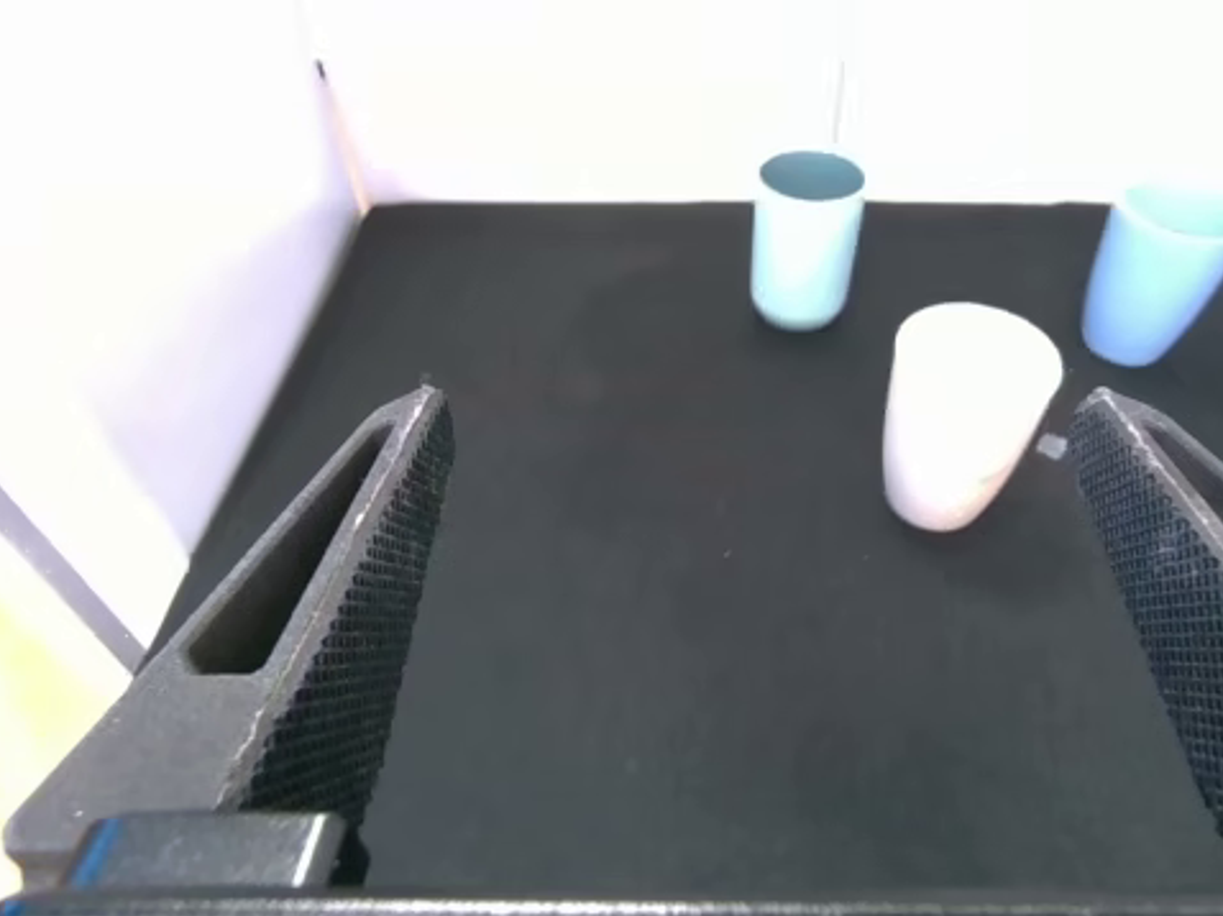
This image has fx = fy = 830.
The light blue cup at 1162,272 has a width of 0.072 m.
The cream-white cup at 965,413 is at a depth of 0.374 m.
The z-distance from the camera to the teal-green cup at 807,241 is 0.514 m.
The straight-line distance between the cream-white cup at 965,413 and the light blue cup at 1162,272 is 0.203 m.
